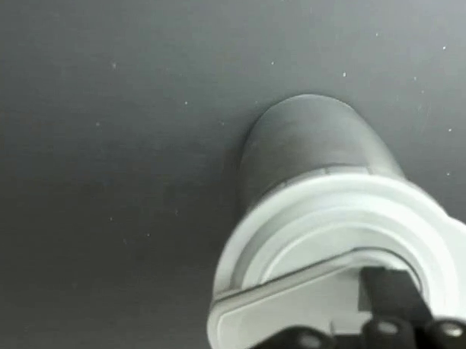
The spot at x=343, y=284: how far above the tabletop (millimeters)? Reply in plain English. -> It's 242 mm up.
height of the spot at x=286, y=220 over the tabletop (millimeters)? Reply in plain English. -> It's 236 mm up.
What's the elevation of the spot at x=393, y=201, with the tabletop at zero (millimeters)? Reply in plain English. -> Its height is 234 mm.
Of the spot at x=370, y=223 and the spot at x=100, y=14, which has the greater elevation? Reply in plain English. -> It's the spot at x=370, y=223.
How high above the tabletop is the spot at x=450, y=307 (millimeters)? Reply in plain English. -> Its height is 237 mm.
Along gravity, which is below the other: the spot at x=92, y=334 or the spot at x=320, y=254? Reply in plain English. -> It's the spot at x=92, y=334.
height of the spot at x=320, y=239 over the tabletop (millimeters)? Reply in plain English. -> Its height is 238 mm.
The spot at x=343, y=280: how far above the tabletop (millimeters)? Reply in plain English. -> It's 242 mm up.
